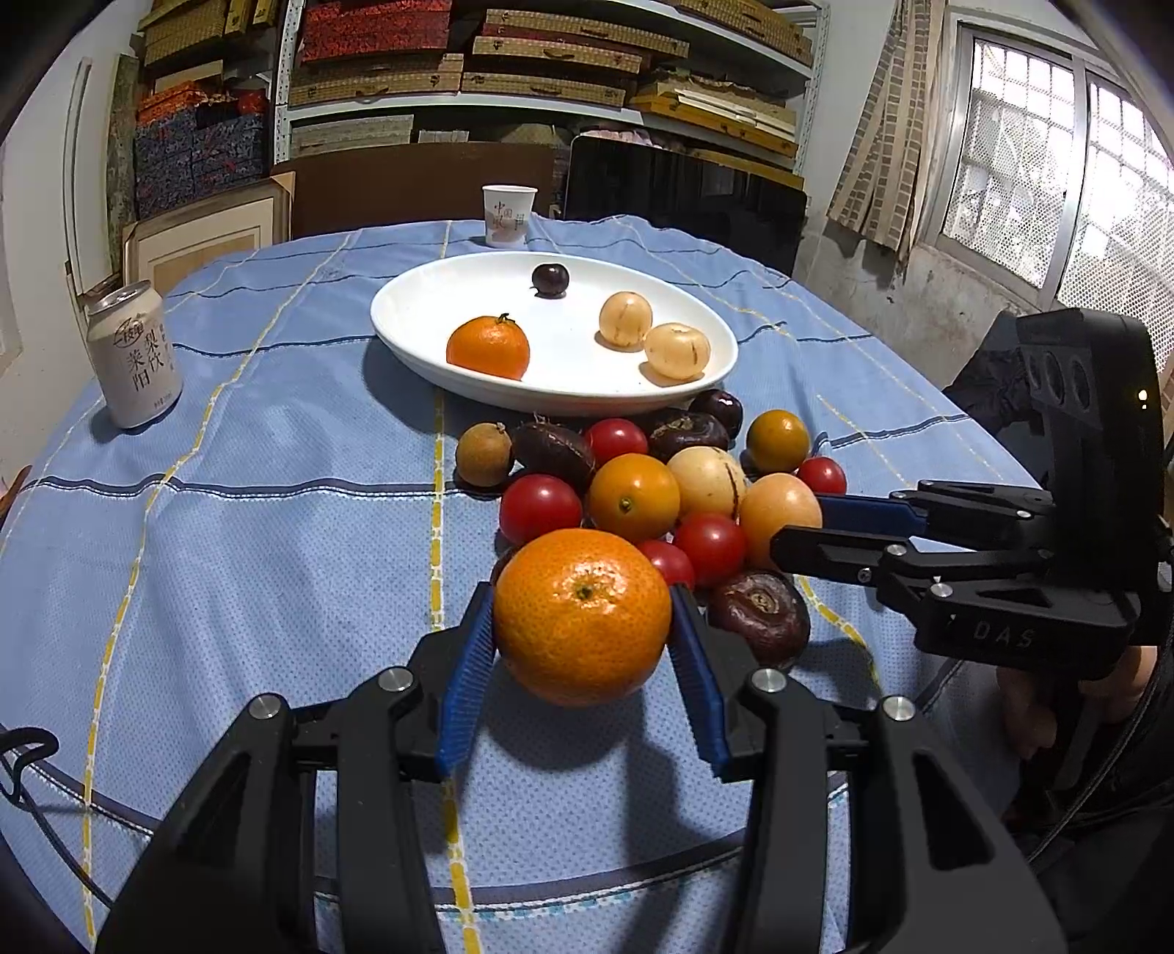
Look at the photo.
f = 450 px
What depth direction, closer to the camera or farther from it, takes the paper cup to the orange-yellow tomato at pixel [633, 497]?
closer

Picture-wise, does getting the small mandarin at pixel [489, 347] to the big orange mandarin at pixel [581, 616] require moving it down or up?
down

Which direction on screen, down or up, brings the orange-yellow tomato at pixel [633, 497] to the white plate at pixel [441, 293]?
up

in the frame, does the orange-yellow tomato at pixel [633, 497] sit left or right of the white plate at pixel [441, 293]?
right

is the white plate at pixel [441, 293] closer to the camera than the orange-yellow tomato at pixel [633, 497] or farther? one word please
farther

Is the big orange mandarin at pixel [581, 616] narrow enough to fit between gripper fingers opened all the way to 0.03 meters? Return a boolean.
False

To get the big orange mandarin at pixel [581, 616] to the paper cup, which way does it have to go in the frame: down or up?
up

